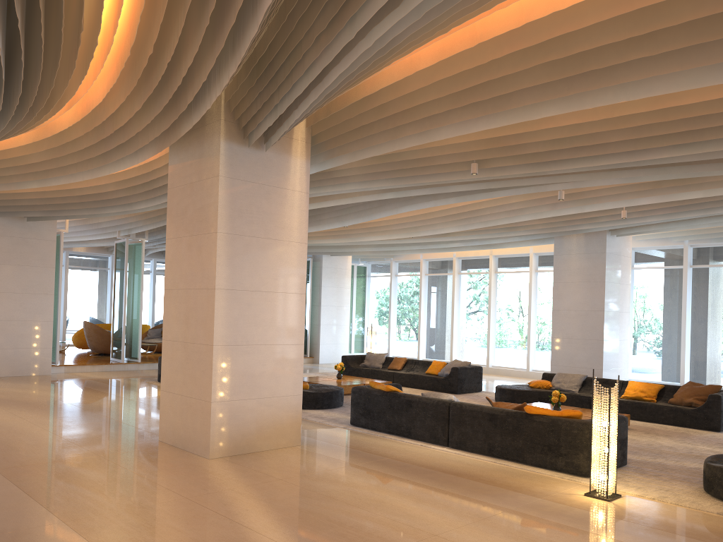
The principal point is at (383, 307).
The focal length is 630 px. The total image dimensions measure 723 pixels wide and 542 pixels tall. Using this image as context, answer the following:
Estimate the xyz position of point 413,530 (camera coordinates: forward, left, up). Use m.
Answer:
(4.81, -0.23, -1.71)

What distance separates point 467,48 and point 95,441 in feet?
20.1

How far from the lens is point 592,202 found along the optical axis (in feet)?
34.0

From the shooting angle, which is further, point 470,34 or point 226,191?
point 226,191

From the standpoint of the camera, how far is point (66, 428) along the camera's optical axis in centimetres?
837

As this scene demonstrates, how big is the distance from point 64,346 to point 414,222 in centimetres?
1439

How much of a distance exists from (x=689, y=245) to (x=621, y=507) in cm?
1077

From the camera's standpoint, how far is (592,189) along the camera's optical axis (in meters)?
10.00

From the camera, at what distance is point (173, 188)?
25.2 ft

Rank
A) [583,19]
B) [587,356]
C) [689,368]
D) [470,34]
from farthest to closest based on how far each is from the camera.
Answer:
[689,368], [587,356], [470,34], [583,19]

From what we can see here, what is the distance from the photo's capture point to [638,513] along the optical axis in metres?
5.42

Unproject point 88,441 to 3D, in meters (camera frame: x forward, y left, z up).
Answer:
(7.58, 3.57, -1.63)

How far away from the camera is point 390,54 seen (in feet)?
16.7

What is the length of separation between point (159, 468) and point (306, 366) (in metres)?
12.6

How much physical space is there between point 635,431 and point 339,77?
275 inches

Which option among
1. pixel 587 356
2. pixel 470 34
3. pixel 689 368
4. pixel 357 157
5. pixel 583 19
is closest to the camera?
pixel 583 19

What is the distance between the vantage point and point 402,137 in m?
6.97

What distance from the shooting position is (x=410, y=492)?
19.1 feet

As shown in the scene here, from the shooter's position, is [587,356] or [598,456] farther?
[587,356]

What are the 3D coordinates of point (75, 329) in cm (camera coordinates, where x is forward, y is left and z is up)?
(2221, 1093, -78)

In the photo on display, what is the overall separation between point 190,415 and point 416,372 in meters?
7.99

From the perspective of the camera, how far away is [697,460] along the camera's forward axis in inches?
297

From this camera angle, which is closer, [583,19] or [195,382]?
[583,19]
